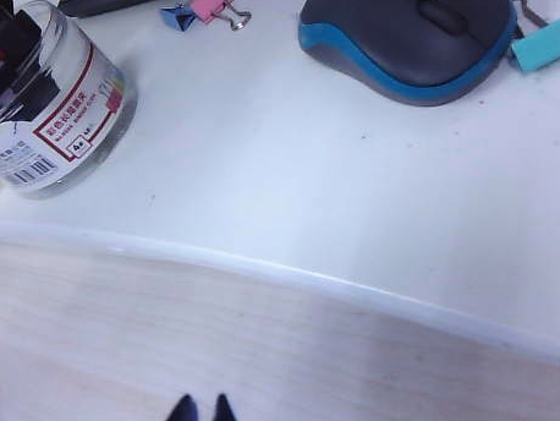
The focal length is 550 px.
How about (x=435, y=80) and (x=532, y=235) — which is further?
(x=435, y=80)

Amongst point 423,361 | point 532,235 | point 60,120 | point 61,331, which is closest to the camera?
point 532,235

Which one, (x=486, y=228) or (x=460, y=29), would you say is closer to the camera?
(x=486, y=228)

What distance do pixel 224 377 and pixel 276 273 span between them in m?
0.081

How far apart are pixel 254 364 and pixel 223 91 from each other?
0.142m

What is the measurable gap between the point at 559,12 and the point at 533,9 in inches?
0.40

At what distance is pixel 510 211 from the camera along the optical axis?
18.2cm

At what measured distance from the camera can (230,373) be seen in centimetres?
26.9

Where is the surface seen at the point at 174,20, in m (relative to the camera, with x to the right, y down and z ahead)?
(-0.069, -0.124, 0.357)

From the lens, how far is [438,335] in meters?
0.229

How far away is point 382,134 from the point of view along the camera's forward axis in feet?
0.740

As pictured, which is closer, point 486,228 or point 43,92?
point 486,228

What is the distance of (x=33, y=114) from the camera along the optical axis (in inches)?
10.62

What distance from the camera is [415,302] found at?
181 mm

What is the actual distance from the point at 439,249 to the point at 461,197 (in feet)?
0.067

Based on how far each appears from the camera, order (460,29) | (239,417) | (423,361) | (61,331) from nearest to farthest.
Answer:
1. (460,29)
2. (423,361)
3. (239,417)
4. (61,331)

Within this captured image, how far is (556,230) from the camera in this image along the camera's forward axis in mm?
171

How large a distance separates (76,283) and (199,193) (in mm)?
153

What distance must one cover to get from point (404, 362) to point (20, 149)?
0.211 meters

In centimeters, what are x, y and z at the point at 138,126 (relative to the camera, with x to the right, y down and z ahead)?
(-8.2, -4.9, 32.0)

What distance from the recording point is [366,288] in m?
0.193

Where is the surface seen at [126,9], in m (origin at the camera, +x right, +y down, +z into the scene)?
(-0.119, -0.156, 0.422)

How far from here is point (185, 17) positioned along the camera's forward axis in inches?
14.07
